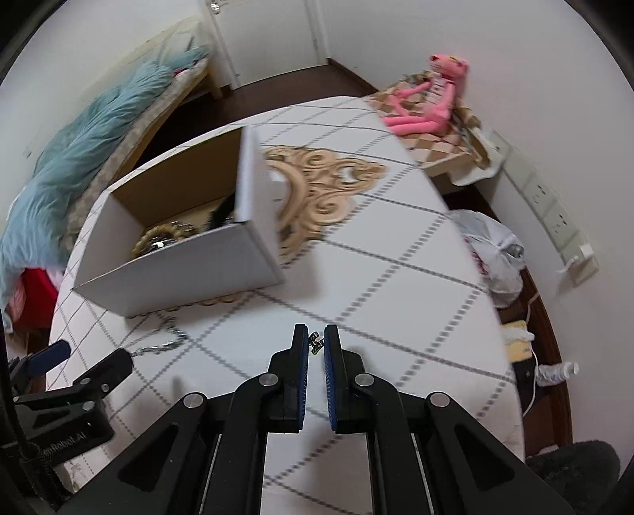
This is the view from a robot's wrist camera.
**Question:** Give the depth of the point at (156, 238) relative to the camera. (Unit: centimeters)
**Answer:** ~21.5 centimeters

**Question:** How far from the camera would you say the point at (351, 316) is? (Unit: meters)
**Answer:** ~0.156 meters

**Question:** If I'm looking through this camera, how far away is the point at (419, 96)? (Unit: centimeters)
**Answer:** ~60.1 centimeters

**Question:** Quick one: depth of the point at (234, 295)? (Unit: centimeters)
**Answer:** ~18.0 centimeters

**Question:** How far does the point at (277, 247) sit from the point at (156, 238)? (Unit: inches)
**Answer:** ~5.6 inches

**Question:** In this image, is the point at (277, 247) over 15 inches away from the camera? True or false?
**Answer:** False

